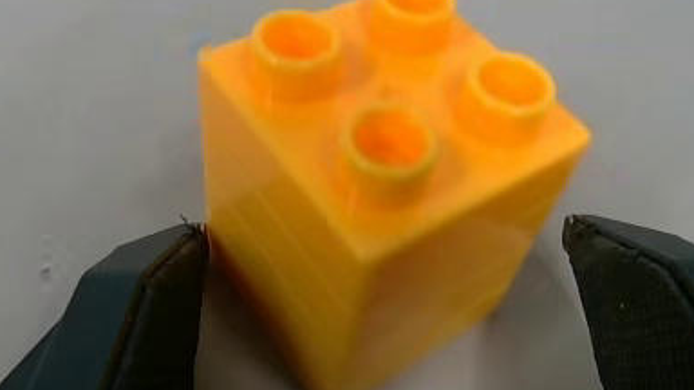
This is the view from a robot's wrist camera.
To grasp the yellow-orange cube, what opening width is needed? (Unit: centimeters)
5
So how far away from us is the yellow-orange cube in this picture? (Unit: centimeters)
7
